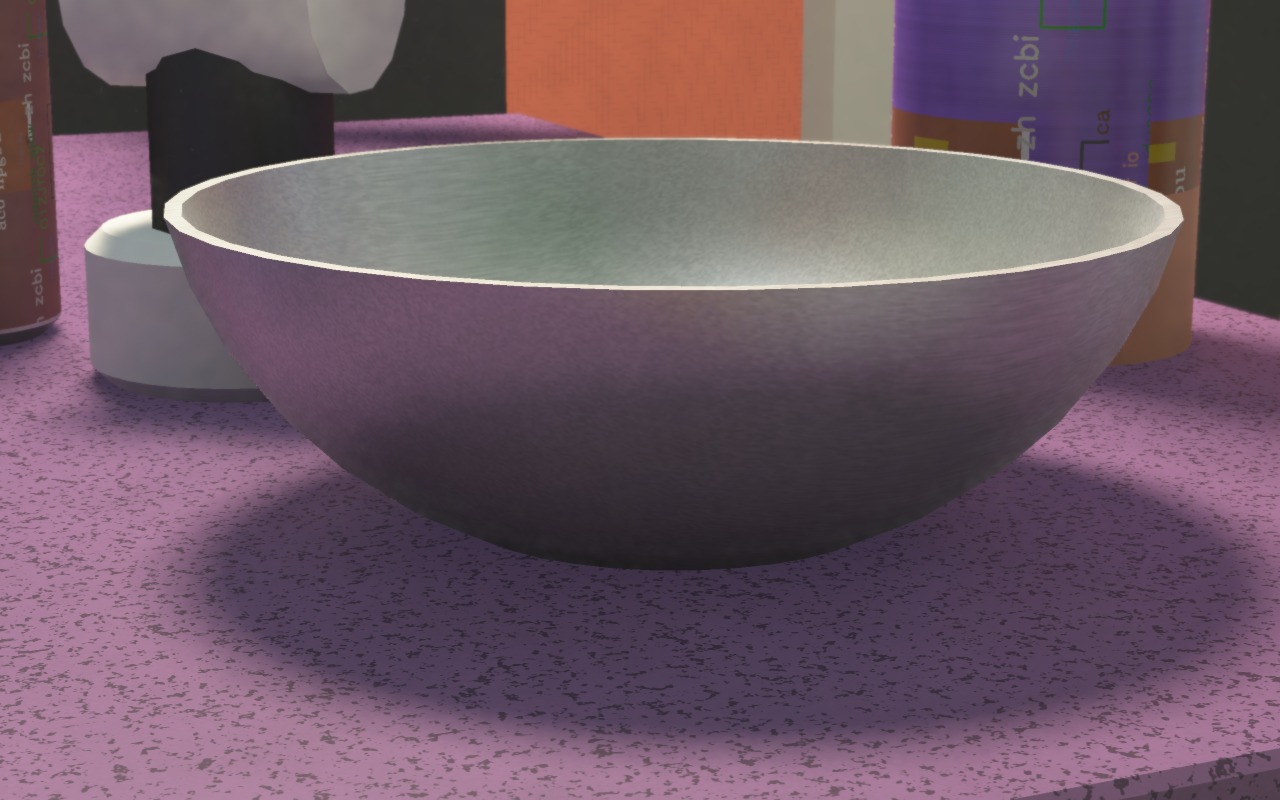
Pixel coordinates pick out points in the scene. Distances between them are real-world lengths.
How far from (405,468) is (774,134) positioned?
300.3 cm

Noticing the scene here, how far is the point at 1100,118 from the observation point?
0.559 m

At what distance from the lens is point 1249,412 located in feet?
1.734

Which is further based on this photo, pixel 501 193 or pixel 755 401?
pixel 501 193

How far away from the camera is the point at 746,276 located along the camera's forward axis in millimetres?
517

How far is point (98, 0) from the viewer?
52.8 centimetres

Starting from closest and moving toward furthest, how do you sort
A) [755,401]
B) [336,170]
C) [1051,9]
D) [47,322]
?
[755,401], [336,170], [1051,9], [47,322]

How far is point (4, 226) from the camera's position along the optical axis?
1.913 feet

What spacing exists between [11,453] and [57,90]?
1.927 ft

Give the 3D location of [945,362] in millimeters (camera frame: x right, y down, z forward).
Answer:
(47, -6, 369)

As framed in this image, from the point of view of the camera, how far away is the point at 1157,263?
40.3 cm

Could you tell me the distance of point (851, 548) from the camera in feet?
1.400

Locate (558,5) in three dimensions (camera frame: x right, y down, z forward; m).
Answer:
(-0.110, -0.531, 3.251)

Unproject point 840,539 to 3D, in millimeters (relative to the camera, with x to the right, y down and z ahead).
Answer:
(34, 23, 406)

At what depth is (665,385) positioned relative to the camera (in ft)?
1.181

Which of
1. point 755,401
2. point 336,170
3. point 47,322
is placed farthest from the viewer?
point 47,322

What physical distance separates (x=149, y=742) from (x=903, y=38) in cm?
31.2

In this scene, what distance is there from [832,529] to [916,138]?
0.204 m

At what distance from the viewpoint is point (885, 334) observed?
1.184ft

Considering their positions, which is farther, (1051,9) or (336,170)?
(1051,9)

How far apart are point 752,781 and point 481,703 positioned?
0.048m

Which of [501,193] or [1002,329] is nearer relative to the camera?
[1002,329]

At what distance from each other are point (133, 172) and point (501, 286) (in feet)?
1.879
